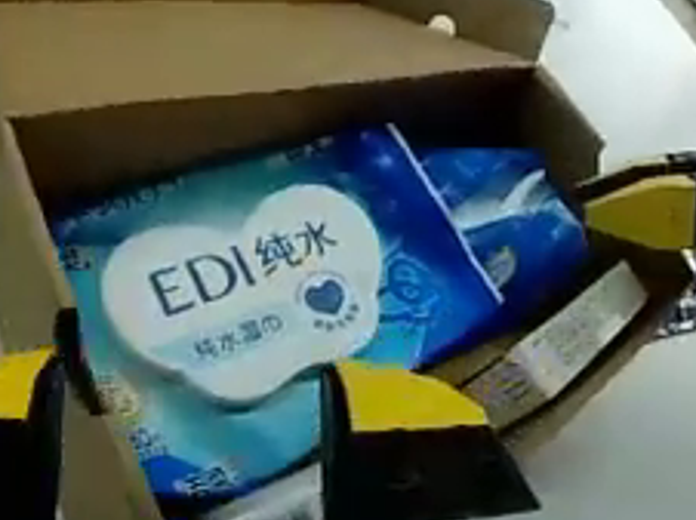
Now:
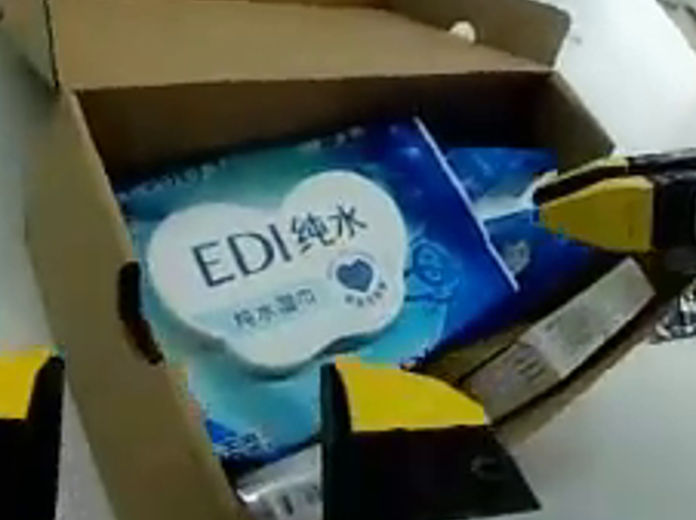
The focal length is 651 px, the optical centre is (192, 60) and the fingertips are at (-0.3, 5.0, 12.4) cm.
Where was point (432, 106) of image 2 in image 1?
[407, 110]
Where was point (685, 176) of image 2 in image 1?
out of view
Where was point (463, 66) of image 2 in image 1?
[440, 65]
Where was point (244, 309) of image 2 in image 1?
[205, 338]
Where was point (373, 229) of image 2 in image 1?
[343, 245]
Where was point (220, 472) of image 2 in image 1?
out of view
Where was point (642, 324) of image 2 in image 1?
[639, 329]
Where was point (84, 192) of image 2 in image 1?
[21, 228]
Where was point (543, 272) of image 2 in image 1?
[529, 283]
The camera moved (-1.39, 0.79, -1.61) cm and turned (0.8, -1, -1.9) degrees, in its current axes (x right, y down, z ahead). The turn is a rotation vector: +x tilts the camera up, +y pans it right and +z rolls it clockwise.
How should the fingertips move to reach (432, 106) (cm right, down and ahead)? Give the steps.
Same point in image 1: (407, 110)
Lens distortion: small
With the camera's turn undone = (407, 110) rotated by (-0.8, 1, 1.9) degrees = (418, 127)
Parallax in y = 127 - 106 = 21 px
Pixels from centre = 127 - 60 = 67 px
Depth = (focal length · move down - pixels from centre · move ahead) / parallax = (651 · 0.79 - 67 · (-1.61)) / 21 = (514.29 - (-107.87)) / 21 = 622.16 / 21 = 29.6 cm
Right of the camera ≈ 11.5 cm
Down from the camera ≈ 2.2 cm
From the fingertips = (right, down, depth) - fingertips = (11.5, 2.2, 29.6) - (-0.3, 5.0, 12.4) = (11.8, -2.8, 17.2) cm
Is that point where the fingertips would close? no
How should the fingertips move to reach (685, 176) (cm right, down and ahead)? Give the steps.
Same point in image 1: out of view, so can't triangulate
Depth by eye ≈ 19.3 cm
Right of the camera ≈ 18.8 cm
Down from the camera ≈ 4.4 cm
From the fingertips = (right, down, depth) - fingertips = (18.8, 4.4, 19.3) - (-0.3, 5.0, 12.4) = (19.1, -0.6, 6.9) cm
Is that point where the fingertips would close? no
